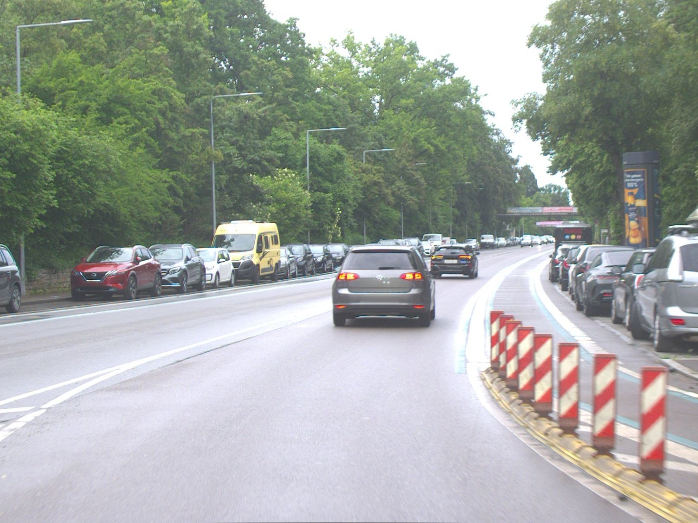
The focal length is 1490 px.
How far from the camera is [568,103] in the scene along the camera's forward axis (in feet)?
208

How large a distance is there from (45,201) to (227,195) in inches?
1101

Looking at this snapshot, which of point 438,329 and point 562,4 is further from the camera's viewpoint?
point 562,4

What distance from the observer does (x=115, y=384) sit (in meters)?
15.7

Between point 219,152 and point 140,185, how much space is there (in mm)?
14270

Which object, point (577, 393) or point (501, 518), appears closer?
point (501, 518)

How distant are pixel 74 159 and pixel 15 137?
805 centimetres

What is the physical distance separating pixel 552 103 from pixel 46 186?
98.5 feet

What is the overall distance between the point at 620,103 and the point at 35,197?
104 feet

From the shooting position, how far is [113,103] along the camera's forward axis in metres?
55.9

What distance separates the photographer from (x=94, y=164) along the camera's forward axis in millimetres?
47055

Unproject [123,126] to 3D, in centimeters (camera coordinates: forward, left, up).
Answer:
(5109, 773, 460)

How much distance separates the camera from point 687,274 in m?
19.6

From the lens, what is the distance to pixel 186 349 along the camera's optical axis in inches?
816

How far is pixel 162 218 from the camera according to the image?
2329 inches

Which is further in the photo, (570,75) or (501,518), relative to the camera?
(570,75)

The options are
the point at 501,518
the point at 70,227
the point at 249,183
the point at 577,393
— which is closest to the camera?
the point at 501,518

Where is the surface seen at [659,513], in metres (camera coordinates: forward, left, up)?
(8.18, -1.69, -1.37)

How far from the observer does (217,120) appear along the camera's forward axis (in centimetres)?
6789

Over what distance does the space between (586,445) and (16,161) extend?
103 ft

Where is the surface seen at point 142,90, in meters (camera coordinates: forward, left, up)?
(55.94, 7.74, 6.37)

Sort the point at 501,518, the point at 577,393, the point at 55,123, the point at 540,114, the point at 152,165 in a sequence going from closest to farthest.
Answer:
the point at 501,518 < the point at 577,393 < the point at 55,123 < the point at 152,165 < the point at 540,114

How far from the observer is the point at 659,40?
212 feet
